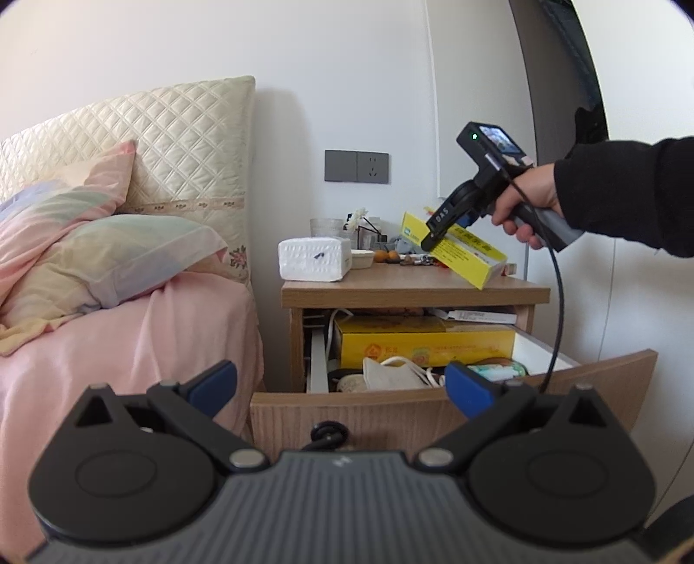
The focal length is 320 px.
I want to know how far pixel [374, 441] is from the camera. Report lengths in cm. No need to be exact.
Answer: It's roughly 18 cm from the lens.
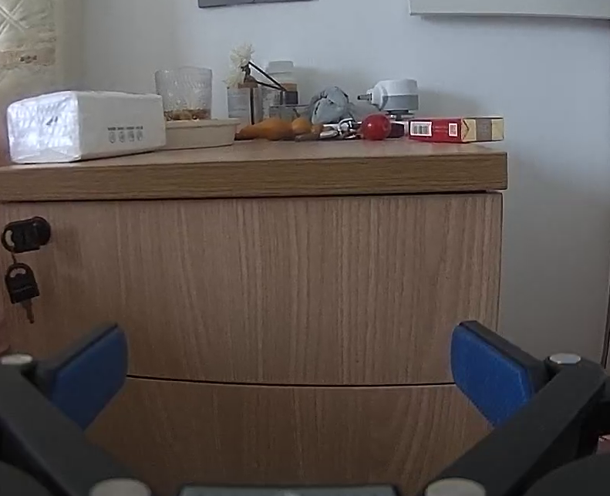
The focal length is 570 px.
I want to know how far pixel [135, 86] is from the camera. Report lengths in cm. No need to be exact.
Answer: It's roughly 81 cm from the lens.
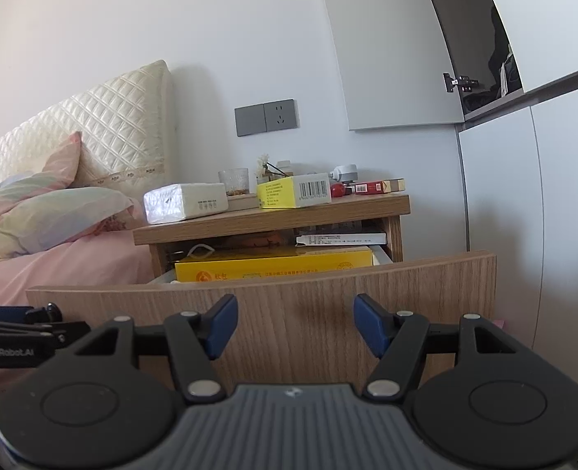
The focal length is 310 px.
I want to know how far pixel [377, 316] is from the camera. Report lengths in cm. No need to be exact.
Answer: It's roughly 10 cm from the lens.
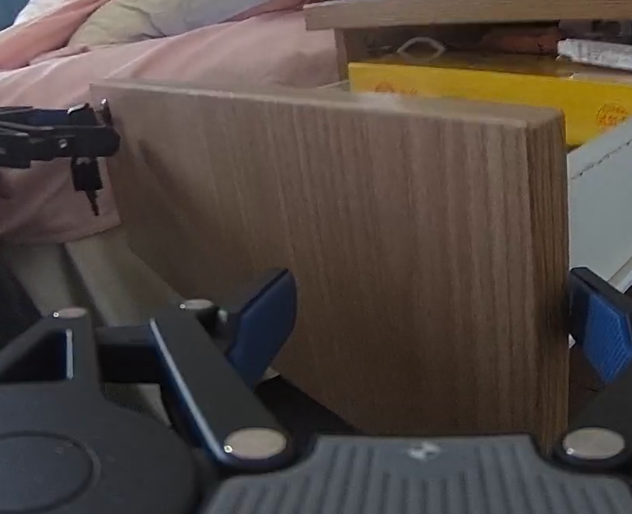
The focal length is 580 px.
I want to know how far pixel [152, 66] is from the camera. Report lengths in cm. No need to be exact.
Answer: It's roughly 54 cm from the lens.
